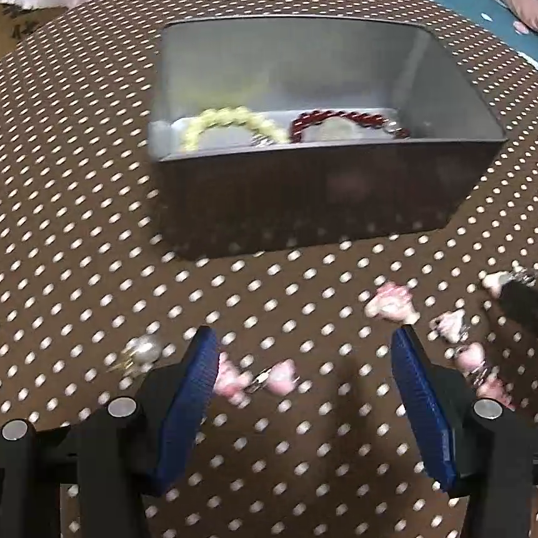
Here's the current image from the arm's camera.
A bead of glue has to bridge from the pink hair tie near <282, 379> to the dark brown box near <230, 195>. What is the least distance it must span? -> 2.0in
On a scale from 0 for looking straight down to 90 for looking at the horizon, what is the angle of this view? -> 26°
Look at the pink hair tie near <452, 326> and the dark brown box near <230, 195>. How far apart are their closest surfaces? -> 1.8in
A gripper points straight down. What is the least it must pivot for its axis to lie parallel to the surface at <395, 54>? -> 1°
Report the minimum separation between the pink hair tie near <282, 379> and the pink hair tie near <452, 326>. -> 2.7in
